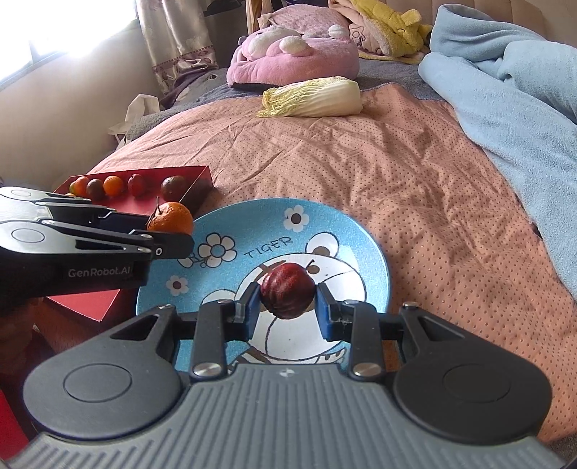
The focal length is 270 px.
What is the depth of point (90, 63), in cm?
95.0
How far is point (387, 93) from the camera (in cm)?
48.9
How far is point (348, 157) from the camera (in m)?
0.35
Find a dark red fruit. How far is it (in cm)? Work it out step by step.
Location: (286, 296)
Edge pixels: (264, 306), (310, 276)
Apparent size = sqrt((310 - 264)^2 + (306 - 276)^2) = 55 px
Actual size ≈ 2.8 cm
Distance = focal length * actual size / apparent size = 270 * 2.8 / 55 = 13.7 cm
